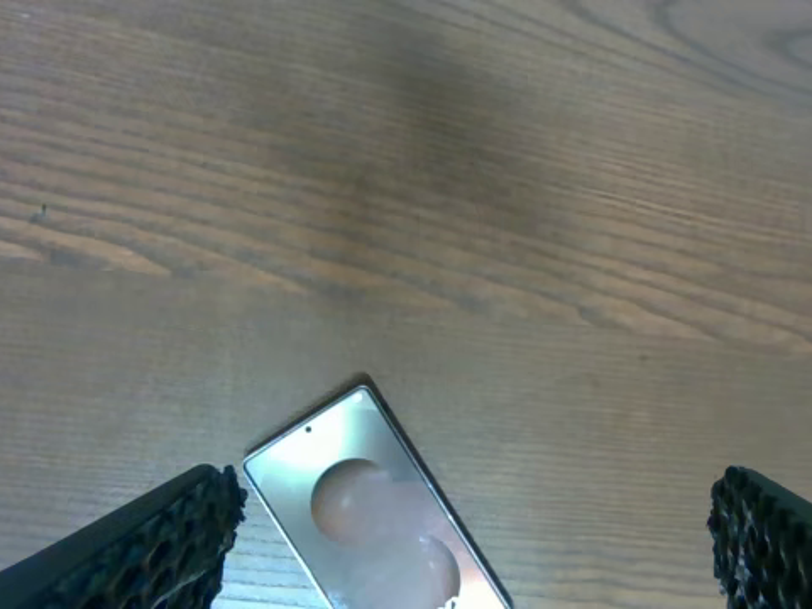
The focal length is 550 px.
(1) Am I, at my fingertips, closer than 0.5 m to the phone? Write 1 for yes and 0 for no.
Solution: 1
